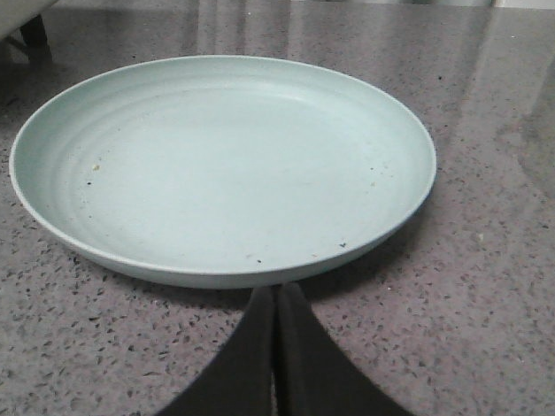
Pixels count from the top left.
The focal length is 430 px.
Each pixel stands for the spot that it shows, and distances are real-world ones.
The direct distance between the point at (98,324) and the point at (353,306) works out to 9.6 cm.
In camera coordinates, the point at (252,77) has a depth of 30.1 cm.
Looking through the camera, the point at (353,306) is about 17.2 cm away.
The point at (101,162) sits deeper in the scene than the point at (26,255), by 4.9 cm.
